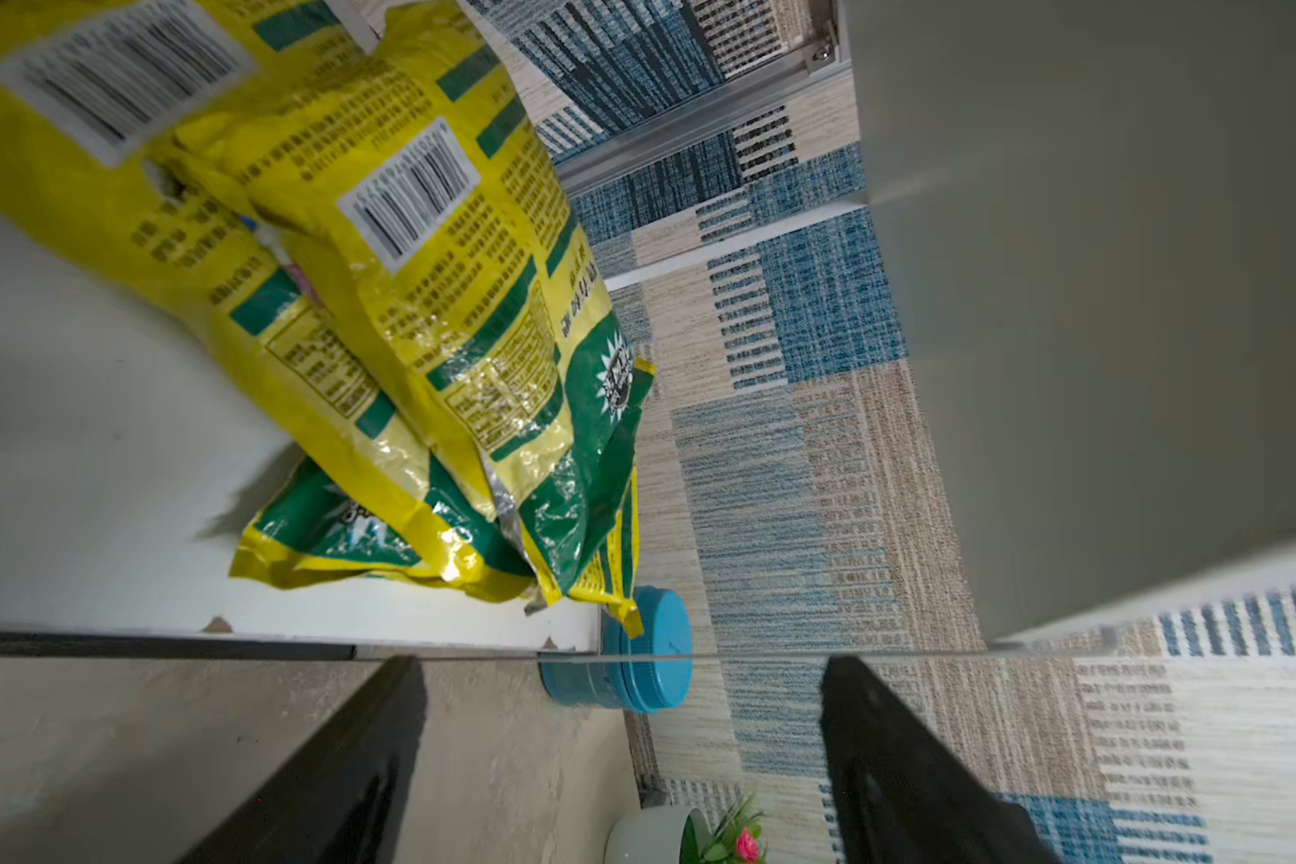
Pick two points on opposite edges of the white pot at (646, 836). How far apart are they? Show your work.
Physical span ≈ 9.9 cm
Opposite edges: (609, 835), (708, 835)
Span in the image = 708 − 609 = 99 px
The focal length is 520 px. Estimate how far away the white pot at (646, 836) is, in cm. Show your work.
Distance = focal length × physical span / span in the image = 520 × 9.9 / 99 = 52.0 cm
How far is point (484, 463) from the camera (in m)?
0.134
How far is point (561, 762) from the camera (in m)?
0.481
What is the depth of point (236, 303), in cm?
10.5
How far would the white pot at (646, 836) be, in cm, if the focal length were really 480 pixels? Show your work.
Distance = focal length × physical span / span in the image = 480 × 9.9 / 99 = 48.0 cm
